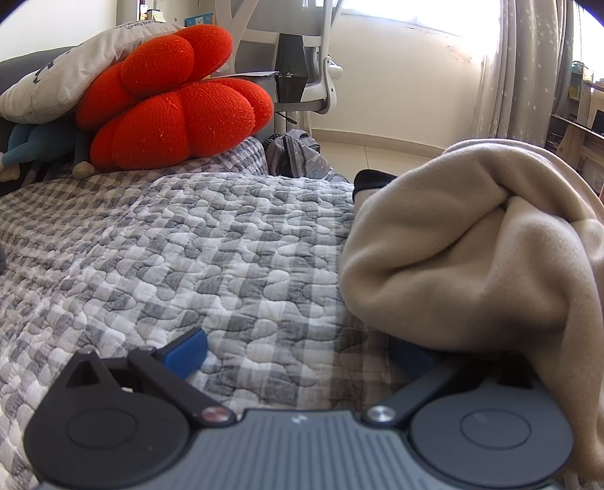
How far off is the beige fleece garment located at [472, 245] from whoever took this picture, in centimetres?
9.7
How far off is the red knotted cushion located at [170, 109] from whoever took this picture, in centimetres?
33.6
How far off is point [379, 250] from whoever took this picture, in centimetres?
11.5
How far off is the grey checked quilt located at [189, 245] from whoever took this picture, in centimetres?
21.6
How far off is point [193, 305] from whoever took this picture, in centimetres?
16.4
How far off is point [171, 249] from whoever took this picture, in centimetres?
21.0
